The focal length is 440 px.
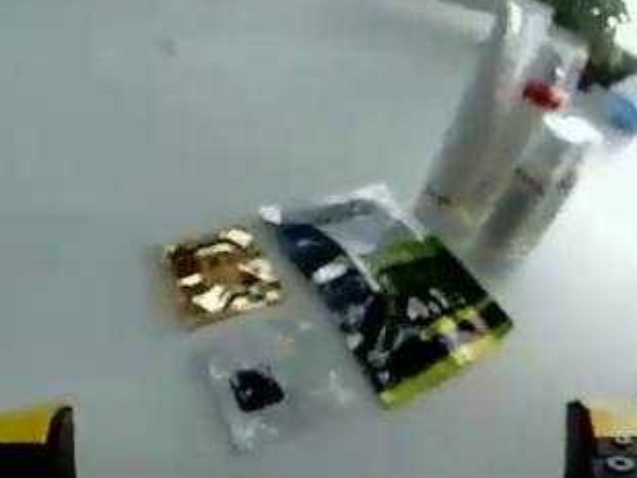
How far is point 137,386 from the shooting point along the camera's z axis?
0.193 metres

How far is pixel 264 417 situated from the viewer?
200mm

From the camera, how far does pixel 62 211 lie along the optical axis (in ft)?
0.852

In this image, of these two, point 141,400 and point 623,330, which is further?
point 623,330

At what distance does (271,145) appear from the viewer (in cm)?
37.1

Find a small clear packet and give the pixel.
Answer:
(273, 386)

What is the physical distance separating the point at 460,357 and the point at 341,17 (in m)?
0.711

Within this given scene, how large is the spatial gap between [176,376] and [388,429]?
0.111 metres

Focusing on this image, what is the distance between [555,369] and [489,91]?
0.628ft

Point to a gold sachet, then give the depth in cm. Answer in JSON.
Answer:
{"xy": [221, 277], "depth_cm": 25.6}

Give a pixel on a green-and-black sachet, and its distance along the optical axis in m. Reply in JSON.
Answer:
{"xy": [403, 297], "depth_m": 0.272}

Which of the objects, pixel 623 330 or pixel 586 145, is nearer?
pixel 586 145

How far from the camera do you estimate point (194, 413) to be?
0.631ft

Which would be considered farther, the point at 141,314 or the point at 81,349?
the point at 141,314

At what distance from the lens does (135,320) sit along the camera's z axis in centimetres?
22.0

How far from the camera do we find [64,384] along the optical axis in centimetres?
18.1

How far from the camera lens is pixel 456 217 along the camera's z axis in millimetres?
328

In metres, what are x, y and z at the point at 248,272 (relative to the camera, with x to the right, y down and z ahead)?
(-0.042, 0.021, 0.264)

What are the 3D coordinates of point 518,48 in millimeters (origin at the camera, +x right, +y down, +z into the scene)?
(127, -118, 236)

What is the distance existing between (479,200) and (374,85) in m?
0.269
